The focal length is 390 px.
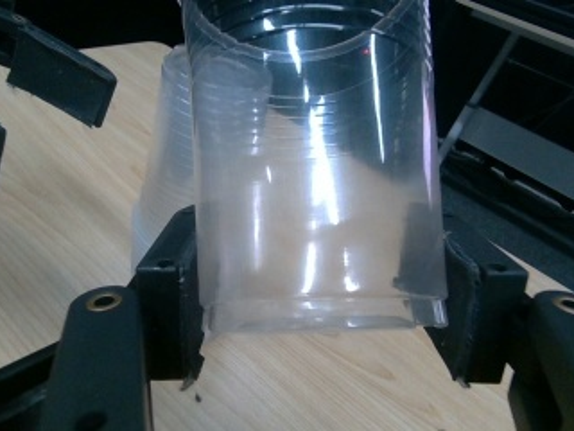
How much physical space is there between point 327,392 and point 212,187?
0.24 meters

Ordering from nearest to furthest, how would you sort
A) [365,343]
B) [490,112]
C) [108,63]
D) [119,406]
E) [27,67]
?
[119,406] < [27,67] < [365,343] < [108,63] < [490,112]

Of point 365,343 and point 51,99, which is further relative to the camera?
point 365,343

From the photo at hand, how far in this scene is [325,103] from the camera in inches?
2.81

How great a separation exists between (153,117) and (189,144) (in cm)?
33.4

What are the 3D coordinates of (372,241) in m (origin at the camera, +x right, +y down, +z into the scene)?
(0.016, 0.005, 0.072)

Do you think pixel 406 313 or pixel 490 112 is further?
pixel 490 112

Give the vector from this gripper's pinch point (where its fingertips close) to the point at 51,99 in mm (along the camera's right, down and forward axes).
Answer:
(-102, -54, 44)

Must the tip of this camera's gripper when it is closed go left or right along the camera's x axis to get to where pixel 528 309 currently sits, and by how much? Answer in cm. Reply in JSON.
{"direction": "right", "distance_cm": 3.9}

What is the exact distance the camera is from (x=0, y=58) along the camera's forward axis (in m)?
0.15

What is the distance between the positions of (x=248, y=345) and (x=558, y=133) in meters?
1.66

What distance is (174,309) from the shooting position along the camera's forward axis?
6.9 centimetres

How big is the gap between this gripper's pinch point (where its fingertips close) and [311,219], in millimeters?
42

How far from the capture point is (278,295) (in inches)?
2.75

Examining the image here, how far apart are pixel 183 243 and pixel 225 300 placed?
0.047 feet

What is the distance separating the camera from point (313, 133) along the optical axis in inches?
2.82

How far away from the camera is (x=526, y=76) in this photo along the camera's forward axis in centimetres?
146.4

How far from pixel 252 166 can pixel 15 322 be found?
0.25 m

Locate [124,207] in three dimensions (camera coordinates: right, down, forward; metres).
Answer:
(-0.147, -0.007, 0.347)

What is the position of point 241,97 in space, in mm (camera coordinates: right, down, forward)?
(-8, -22, 72)

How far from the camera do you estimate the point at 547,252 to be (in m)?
1.66

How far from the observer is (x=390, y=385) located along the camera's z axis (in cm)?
28.8

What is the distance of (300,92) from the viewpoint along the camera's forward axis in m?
0.07

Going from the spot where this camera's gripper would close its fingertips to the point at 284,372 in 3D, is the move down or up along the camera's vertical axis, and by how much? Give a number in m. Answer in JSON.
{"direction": "down", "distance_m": 0.103}

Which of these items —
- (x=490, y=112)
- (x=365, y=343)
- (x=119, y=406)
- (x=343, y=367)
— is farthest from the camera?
(x=490, y=112)

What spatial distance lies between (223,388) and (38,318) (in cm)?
13.1

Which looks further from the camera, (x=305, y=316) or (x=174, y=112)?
(x=174, y=112)
